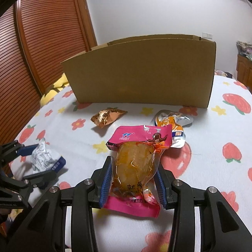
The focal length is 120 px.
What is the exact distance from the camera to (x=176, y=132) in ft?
0.47

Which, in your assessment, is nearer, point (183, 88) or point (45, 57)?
point (183, 88)

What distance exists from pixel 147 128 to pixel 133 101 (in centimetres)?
11.2

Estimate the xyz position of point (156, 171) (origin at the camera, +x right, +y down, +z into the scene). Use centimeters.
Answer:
(2.6, 4.0, 9.6)

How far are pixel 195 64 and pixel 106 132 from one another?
17.8 cm

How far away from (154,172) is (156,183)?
0.01 metres

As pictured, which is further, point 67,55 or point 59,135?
point 67,55

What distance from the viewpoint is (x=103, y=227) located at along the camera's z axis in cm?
9.2

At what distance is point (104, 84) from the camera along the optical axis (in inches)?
8.90

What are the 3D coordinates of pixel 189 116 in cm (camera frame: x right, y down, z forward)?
(9.9, -1.5, 16.8)

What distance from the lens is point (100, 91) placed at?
244 millimetres

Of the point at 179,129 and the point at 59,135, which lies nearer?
the point at 179,129

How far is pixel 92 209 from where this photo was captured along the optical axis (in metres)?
0.11

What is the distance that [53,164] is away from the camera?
0.462 feet

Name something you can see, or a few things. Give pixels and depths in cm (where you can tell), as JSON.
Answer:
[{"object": "slatted wooden door", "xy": [38, 48]}, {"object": "white cloth", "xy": [222, 174], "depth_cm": 9.8}, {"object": "silver-orange packet", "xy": [172, 124]}, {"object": "copper-coloured wrapped snack", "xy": [107, 117], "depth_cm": 19.2}, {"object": "brown cardboard box", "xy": [139, 73], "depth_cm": 18.4}]

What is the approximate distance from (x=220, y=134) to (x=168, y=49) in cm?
14.7

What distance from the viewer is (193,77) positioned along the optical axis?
151 millimetres

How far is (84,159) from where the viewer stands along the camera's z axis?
16.6 centimetres
